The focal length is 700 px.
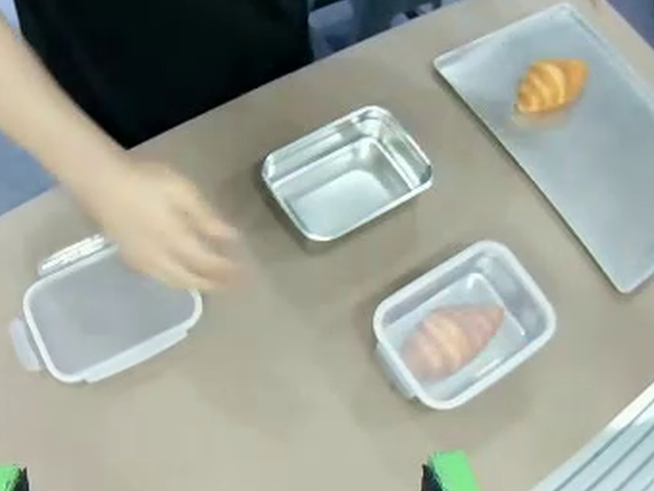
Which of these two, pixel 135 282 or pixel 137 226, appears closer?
pixel 137 226

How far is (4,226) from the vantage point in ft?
2.538

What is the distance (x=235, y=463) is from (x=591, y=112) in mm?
697

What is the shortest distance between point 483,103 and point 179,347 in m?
0.530

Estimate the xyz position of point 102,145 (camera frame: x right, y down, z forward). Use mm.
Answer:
(-196, -90, 592)

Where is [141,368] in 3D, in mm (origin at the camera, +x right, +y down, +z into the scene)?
(-199, 133, 726)

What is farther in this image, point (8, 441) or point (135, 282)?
point (135, 282)

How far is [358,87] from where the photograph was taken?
0.929 metres

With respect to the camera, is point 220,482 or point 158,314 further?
point 158,314

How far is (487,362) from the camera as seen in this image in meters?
0.780

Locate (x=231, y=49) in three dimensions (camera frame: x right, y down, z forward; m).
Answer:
(-0.115, -0.248, 0.850)

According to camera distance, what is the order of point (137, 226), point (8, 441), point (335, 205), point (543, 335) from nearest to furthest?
point (137, 226)
point (8, 441)
point (543, 335)
point (335, 205)

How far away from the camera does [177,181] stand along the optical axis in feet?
1.995

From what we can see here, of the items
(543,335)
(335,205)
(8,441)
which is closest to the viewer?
(8,441)

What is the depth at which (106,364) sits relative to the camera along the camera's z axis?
0.707 metres

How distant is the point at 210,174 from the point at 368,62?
0.934 feet

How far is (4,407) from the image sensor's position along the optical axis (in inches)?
26.87

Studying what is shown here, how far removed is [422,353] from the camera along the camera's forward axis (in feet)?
2.495

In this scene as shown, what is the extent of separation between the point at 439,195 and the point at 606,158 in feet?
0.895

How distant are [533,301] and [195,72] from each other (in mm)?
494

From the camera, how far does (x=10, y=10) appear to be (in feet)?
6.634

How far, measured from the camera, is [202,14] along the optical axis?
77.3 centimetres

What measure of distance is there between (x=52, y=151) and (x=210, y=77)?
1.114 feet
